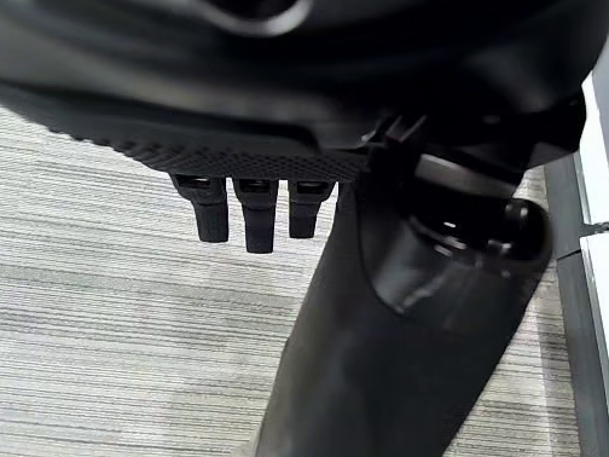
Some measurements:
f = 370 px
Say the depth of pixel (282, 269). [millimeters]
Roughly 612 mm.

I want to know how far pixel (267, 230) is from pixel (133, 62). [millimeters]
Roughly 116 mm.

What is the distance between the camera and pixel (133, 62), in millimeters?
Roughly 52 mm.

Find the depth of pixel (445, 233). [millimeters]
Roughly 62 mm.

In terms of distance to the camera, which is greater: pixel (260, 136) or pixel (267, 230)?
Pixel (267, 230).

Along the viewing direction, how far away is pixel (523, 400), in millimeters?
Roughly 599 mm.

